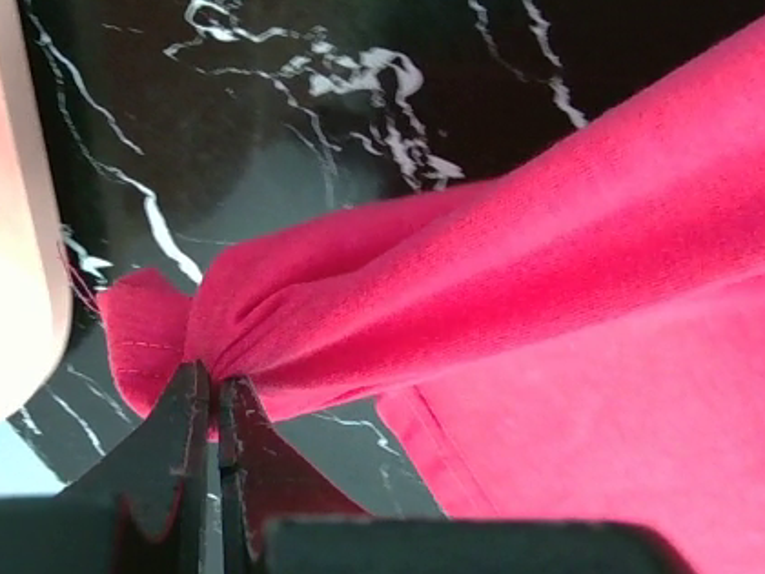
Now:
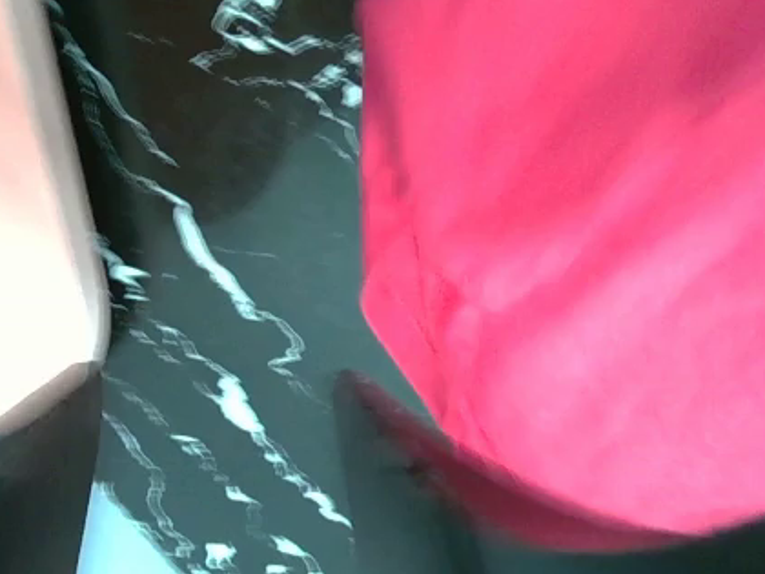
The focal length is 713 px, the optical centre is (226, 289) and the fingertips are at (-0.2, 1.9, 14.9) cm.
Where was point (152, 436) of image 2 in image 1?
[113, 433]
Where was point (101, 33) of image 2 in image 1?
[71, 22]
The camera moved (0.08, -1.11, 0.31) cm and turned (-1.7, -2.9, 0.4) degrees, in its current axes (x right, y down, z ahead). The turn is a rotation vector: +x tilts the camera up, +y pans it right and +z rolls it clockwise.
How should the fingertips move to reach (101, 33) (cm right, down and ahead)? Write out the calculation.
In image 1: (71, 22)
Lens distortion: small
Corrected for the turn = (71, 22) rotated by (1.7, 2.9, -0.4) degrees = (105, 1)
Disparity in y = 1 - 33 = -32 px
Pixels from centre = 1 - 289 = -288 px
Depth = (focal length * move down - pixels from centre * move ahead) / disparity = (713 * (-1.11) - (-288) * 0.31) / (-32) = (-791.43 - (-89.28)) / (-32) = -702.15 / (-32) = 21.9 cm
Right of the camera = (x - centre x) * depth / focal length = (101 - 226) * 21.9 / 713 = -3.8 cm
Down from the camera = (y - centre y) * depth / focal length = (33 - 289) * 21.9 / 713 = -7.9 cm
From the fingertips = (right, down, depth) - fingertips = (-3.8, -7.9, 21.9) - (-0.2, 1.9, 14.9) = (-3.6, -9.8, 7.0) cm
Would closing now pinch that exact spot? no
